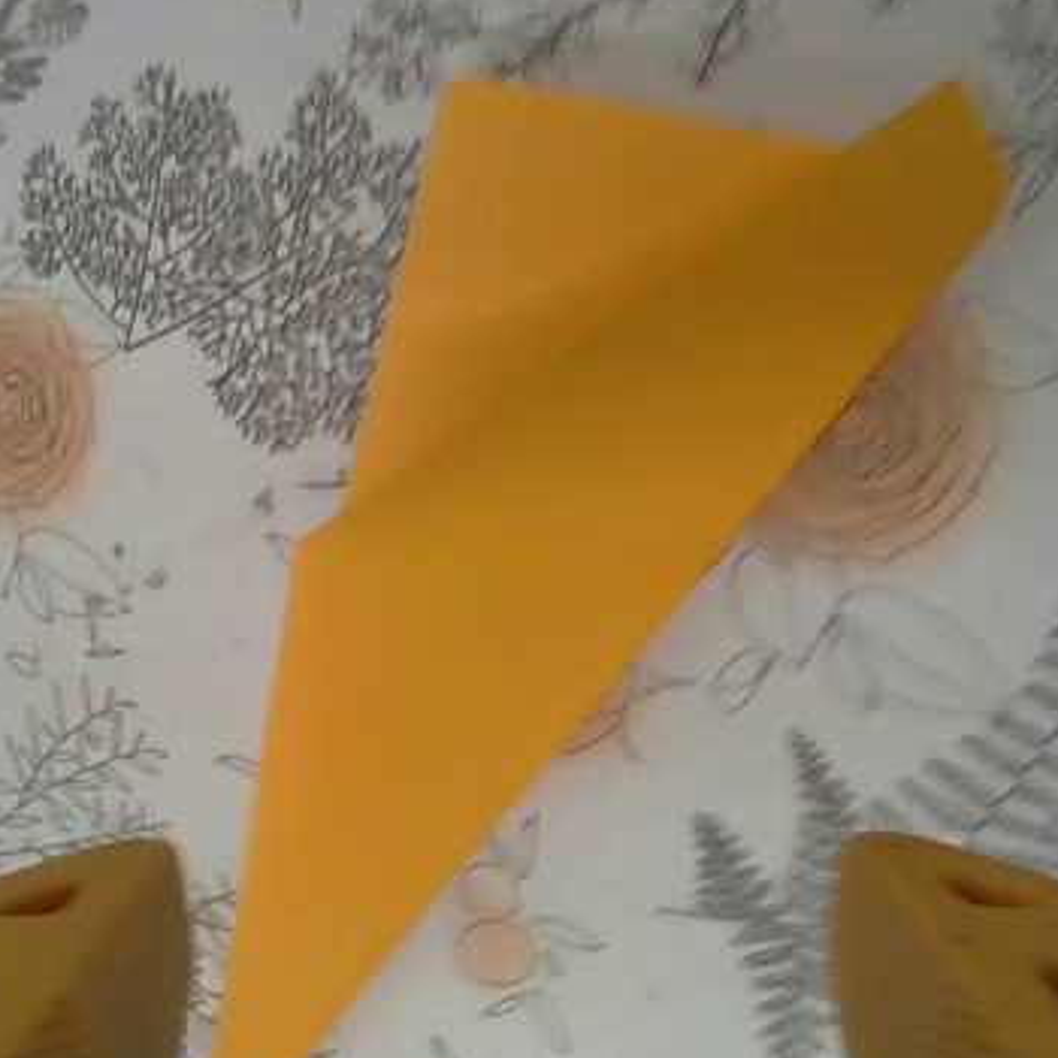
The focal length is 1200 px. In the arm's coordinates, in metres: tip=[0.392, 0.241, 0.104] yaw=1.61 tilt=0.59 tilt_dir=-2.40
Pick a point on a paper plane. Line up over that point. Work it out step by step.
Paper plane: at (563, 560)
Going straight down, the gripper lands at: (745, 687)
Offset right in the picture ≈ -0.023 m
Offset up in the picture ≈ 0.019 m
Picture right, in the arm's axes = (cos(yaw), sin(yaw)) = (cos(1.61), sin(1.61)) = (-0.039, 0.999)
Picture up, in the arm's axes = (-sin(yaw), cos(yaw)) = (-0.999, -0.039)
Move = offset right × picture right + offset up × picture up = -0.023 × (-0.039, 0.999) + 0.019 × (-0.999, -0.039) = (-0.018, -0.024) m
New position = tip + move = (0.392, 0.241) + (-0.018, -0.024) = (0.374, 0.217) m
Length of the move = √((-0.018)² + (-0.024)²) = 0.030 m
Lined up before the move (within 0.02 m)? 0.030 ≥ 0.02, so no
